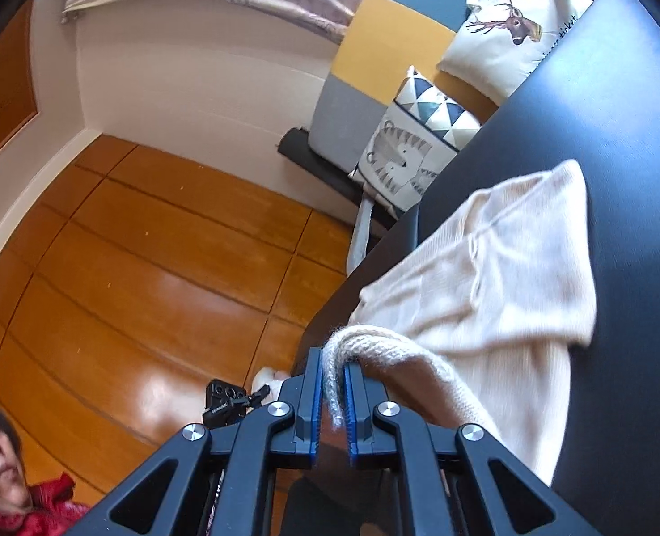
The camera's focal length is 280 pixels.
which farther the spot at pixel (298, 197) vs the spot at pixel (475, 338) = The spot at pixel (298, 197).
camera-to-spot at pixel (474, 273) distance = 239 millimetres.
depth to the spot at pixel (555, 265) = 149 millimetres.
